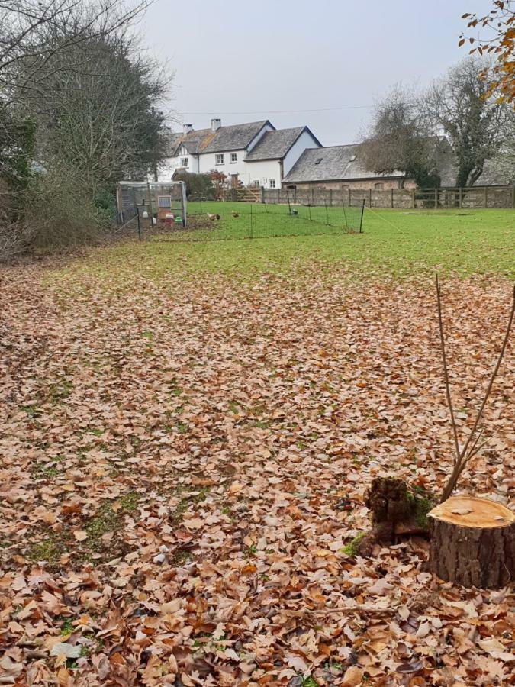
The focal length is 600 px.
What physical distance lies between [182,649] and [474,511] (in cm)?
189

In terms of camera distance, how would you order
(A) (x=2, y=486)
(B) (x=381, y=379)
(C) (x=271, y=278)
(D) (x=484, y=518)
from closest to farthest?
1. (D) (x=484, y=518)
2. (A) (x=2, y=486)
3. (B) (x=381, y=379)
4. (C) (x=271, y=278)

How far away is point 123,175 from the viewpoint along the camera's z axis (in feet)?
107

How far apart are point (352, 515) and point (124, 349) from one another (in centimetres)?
571

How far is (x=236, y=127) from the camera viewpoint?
226ft

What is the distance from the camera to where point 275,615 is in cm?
356

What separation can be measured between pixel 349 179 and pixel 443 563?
5660 centimetres

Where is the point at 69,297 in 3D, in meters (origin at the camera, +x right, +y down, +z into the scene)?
(-4.32, -1.06, 13.74)

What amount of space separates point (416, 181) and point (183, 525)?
164 ft

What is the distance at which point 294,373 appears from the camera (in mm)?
8164

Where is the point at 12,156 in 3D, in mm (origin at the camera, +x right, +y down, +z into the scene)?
(-7591, -5782, 18500)

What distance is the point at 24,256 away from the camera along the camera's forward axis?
66.1ft

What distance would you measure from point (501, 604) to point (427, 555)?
608 mm

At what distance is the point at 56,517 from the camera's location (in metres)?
4.79

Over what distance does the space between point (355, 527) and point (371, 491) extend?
0.49 meters

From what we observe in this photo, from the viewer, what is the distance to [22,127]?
19.1m

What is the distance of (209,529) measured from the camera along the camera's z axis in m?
4.61

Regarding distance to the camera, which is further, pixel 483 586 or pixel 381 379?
pixel 381 379

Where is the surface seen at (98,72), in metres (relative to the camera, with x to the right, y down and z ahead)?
(-7.19, -12.23, 26.92)

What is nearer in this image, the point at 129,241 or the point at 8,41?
the point at 8,41

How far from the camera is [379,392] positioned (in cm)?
730

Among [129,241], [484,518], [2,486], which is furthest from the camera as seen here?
[129,241]

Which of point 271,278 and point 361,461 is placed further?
point 271,278
